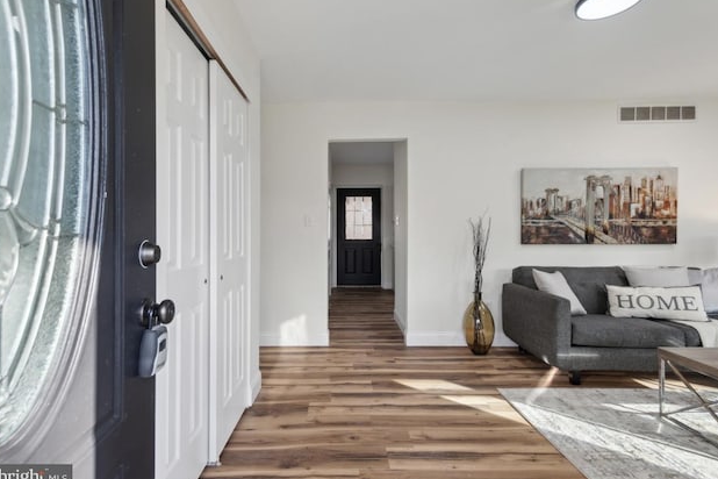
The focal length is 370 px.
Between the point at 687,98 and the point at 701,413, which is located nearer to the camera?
the point at 701,413

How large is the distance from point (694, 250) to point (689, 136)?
1110 millimetres

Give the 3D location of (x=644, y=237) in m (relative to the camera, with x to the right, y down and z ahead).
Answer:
(2.77, -0.02, 3.54)

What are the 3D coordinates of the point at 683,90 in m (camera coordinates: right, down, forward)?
(2.97, -1.36, 3.35)

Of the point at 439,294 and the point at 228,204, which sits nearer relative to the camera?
the point at 228,204

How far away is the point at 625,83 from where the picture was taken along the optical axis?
126 inches

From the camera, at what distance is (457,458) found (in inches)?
70.7

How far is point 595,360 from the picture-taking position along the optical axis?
8.63 feet

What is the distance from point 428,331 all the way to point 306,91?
2564mm

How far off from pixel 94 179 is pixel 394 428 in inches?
77.5

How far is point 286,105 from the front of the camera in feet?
12.0

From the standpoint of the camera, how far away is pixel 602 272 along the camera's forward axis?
3323mm

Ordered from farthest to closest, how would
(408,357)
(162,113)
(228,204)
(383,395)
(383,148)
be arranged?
1. (383,148)
2. (408,357)
3. (383,395)
4. (228,204)
5. (162,113)

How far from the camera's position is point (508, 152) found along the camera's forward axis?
364 centimetres

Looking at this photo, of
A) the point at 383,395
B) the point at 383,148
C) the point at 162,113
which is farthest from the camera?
the point at 383,148

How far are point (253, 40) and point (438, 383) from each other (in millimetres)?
2733

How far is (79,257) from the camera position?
60 cm

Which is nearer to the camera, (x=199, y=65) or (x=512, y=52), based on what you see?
(x=199, y=65)

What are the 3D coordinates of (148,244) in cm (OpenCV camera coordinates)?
(-43, 1, 76)

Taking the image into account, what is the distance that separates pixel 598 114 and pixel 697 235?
151 cm

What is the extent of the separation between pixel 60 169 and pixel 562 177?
3888mm

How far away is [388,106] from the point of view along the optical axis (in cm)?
366

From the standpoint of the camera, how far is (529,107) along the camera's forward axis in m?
3.64
